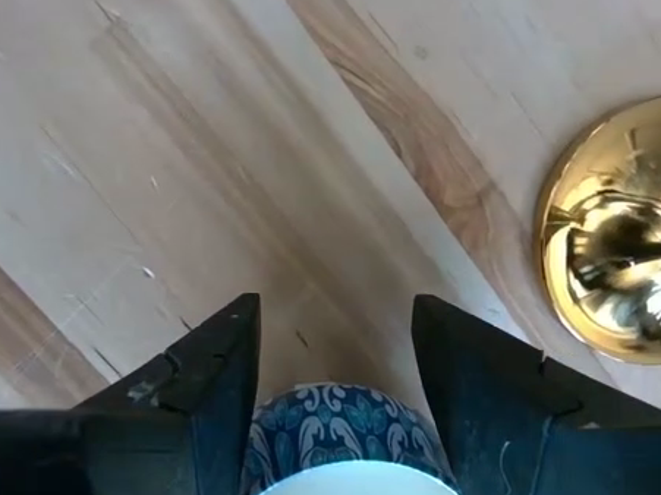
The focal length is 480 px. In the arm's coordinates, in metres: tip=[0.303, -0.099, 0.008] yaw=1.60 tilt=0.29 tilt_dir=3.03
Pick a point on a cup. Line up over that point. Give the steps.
Cup: pixel (339, 444)
Going straight down, the gripper lands at: (338, 320)
Offset right in the picture ≈ -0.003 m
Offset up in the picture ≈ -0.014 m
Picture right, in the arm's axes = (cos(yaw), sin(yaw)) = (cos(1.60), sin(1.60)) = (-0.029, 1.000)
Picture up, in the arm's axes = (-sin(yaw), cos(yaw)) = (-1.000, -0.029)
Move = offset right · picture right + offset up · picture up = -0.003 · (-0.029, 1.000) + (-0.014) · (-1.000, -0.029) = (0.014, -0.003) m
New position = tip + move = (0.303, -0.099) + (0.014, -0.003) = (0.317, -0.102) m
Distance to move = √(0.014² + (-0.003)²) = 0.014 m
Lined up before moving (within 0.02 m)? 0.014 < 0.02, so yes
